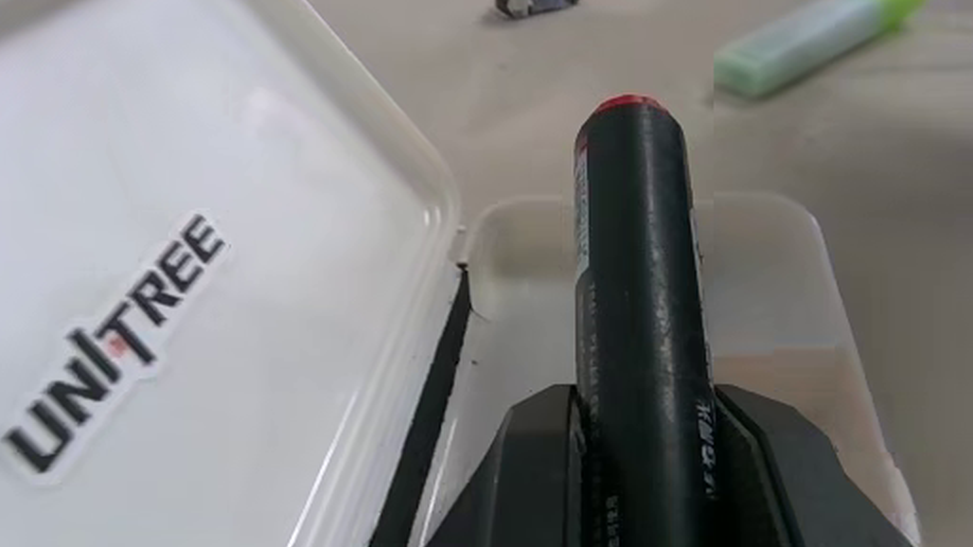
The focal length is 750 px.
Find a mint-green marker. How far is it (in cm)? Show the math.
Position in the image: (833, 25)
Endpoints: (806, 5), (833, 58)
Size in the image = √((833 - 806)² + (58 - 5)²) = 59 px
True size ≈ 2.3 cm
Distance from the camera = focal length · true size / size in the image = 750 · 2.3 / 59 = 29.2 cm
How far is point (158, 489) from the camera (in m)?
0.099
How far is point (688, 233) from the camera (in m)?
0.112
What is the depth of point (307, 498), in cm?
11.8
